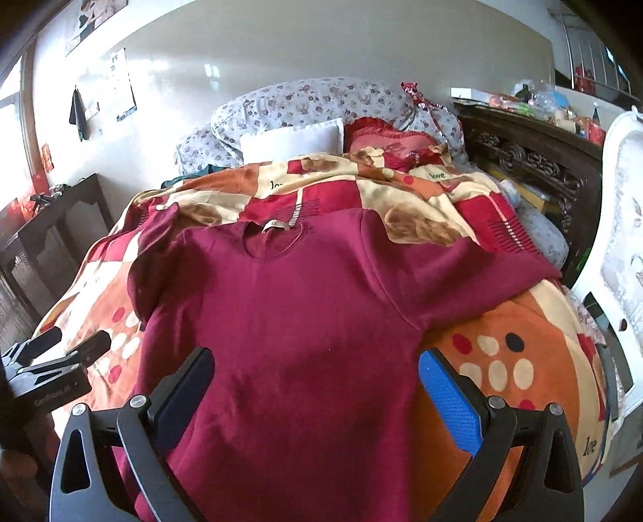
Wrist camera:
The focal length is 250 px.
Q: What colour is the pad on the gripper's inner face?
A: Bright blue
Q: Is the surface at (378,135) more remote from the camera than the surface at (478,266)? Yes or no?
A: Yes.
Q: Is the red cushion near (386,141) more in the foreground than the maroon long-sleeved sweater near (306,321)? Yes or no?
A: No.
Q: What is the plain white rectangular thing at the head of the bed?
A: It is a white pillow.
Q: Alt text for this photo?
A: A maroon top lies spread out on a bed with a colourful blanket, with black gripper jaws in the foreground.
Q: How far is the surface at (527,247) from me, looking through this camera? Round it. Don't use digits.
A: Thirty-nine centimetres.
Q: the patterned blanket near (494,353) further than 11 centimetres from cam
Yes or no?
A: Yes.
